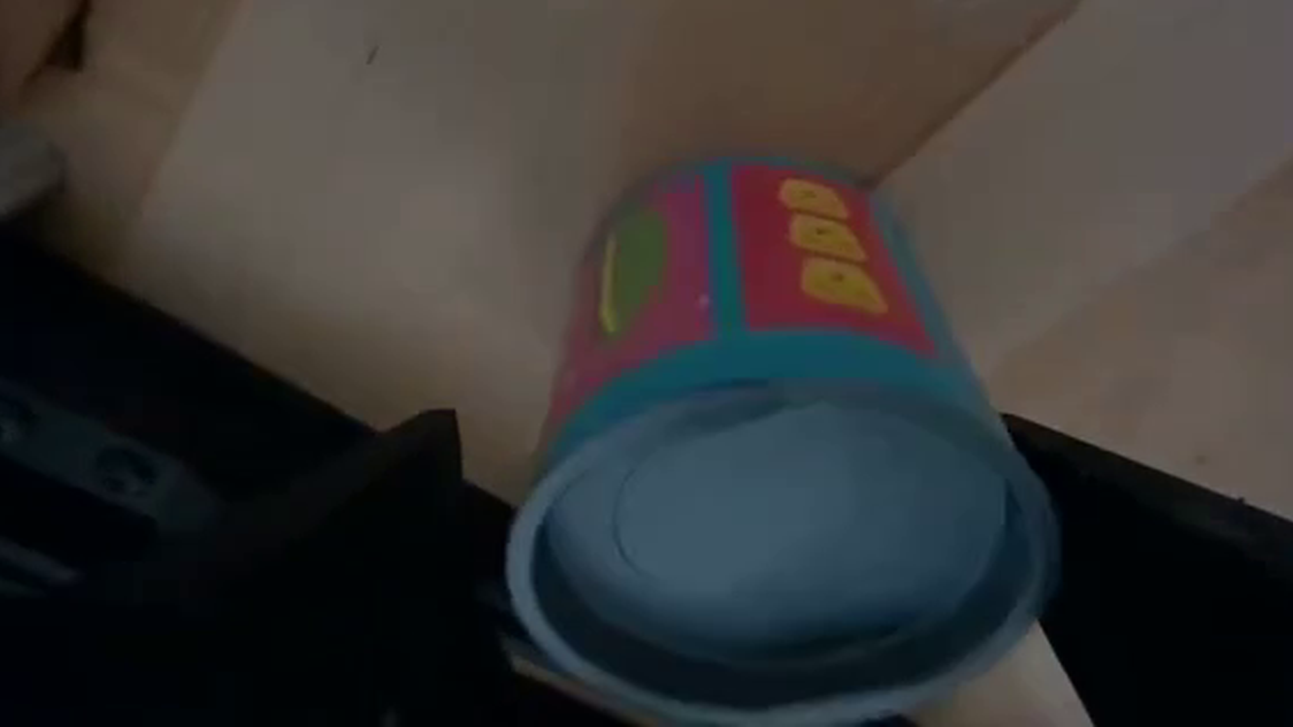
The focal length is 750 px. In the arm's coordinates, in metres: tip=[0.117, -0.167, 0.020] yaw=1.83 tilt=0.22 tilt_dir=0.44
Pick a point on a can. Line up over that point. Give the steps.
Can: pixel (771, 440)
Going straight down, the gripper lands at: (731, 450)
Gap right in the picture ≈ 0.002 m
Gap up in the picture ≈ 0.016 m
Picture right, in the arm's axes = (cos(yaw), sin(yaw)) = (cos(1.83), sin(1.83)) = (-0.256, 0.967)
Picture up, in the arm's axes = (-sin(yaw), cos(yaw)) = (-0.967, -0.256)
Move = gap right × picture right + gap up × picture up = 0.002 × (-0.256, 0.967) + 0.016 × (-0.967, -0.256) = (-0.016, -0.002) m
Target = tip + move = (0.117, -0.167) + (-0.016, -0.002) = (0.101, -0.169) m
Length of the move = √((-0.016)² + (-0.002)²) = 0.016 m
Already lined up (within 0.02 m)? 0.016 < 0.02, so yes
